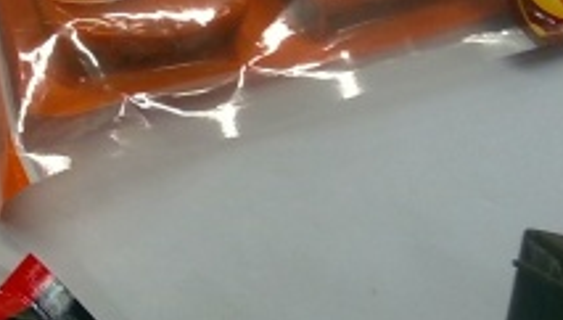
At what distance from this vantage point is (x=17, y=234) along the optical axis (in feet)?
0.474

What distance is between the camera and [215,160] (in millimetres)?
165

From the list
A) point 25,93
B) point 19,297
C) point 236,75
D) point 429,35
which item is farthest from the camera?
point 429,35

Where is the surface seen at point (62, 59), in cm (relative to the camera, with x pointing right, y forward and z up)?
(-6.0, 15.3, 2.8)

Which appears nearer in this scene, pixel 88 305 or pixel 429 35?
pixel 88 305

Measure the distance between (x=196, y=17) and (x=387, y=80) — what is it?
0.206ft

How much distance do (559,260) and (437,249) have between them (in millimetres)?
71

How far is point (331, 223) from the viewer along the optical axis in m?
0.158

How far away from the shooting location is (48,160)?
15.5 centimetres

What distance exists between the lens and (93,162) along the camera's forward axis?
16.0 centimetres

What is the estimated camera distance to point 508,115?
0.614 ft

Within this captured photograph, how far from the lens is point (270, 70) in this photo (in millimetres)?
180

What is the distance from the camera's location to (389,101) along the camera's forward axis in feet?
0.606

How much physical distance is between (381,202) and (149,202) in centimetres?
6.4

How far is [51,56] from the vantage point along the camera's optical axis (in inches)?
6.00

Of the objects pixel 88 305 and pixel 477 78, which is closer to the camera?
pixel 88 305

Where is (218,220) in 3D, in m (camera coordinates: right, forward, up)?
(-0.017, 0.154, -0.016)

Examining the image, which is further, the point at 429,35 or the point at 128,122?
the point at 429,35

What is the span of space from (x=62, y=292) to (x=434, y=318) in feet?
0.303

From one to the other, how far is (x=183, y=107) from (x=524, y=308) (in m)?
0.112

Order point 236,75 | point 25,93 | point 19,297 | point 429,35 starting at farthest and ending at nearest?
point 429,35, point 236,75, point 25,93, point 19,297

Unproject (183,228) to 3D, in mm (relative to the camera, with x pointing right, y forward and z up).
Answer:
(-26, 151, -18)

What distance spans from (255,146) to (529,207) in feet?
0.253
